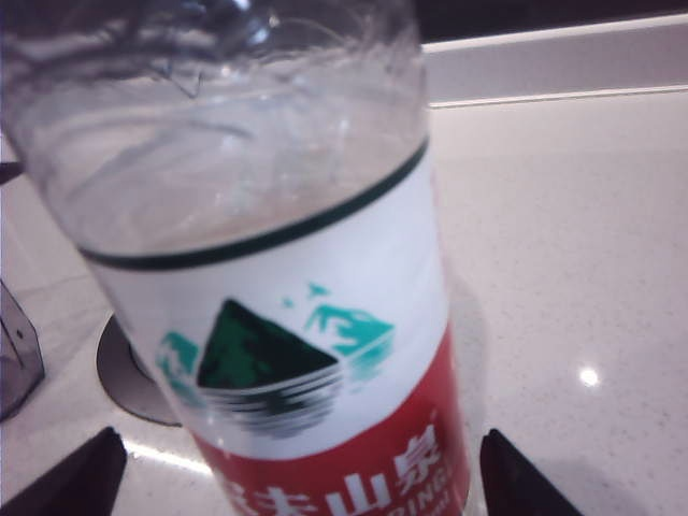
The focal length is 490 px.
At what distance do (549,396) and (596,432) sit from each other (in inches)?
0.80

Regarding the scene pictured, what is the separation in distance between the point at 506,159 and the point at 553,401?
0.752 feet

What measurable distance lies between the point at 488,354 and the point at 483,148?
23.1cm

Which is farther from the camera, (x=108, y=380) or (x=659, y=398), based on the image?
(x=108, y=380)

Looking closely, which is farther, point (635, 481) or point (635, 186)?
point (635, 186)

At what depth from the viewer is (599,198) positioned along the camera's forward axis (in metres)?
0.301

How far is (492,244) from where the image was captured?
0.917ft

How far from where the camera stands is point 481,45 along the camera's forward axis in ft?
1.500

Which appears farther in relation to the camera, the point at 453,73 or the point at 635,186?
the point at 453,73

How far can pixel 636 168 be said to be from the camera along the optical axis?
0.325 meters

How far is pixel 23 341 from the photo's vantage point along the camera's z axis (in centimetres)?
24.0

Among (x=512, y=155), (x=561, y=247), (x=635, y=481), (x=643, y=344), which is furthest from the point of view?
(x=512, y=155)

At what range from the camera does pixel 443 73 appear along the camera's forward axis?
0.478m

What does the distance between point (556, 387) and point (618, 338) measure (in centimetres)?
4.0

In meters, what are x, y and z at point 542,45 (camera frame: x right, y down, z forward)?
(0.172, -0.188, 0.439)

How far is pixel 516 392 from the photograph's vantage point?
0.627 feet

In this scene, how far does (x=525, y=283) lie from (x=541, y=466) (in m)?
0.102

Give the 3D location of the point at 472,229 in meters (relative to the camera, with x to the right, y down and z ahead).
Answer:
(0.074, -0.016, 0.297)

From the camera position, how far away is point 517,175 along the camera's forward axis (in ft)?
1.133

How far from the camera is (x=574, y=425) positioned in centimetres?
17.6

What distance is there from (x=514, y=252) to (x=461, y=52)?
0.272 meters

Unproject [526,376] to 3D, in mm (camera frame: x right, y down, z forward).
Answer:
(71, 48, 197)

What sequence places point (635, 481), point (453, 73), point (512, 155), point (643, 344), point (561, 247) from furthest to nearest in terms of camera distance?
point (453, 73) → point (512, 155) → point (561, 247) → point (643, 344) → point (635, 481)
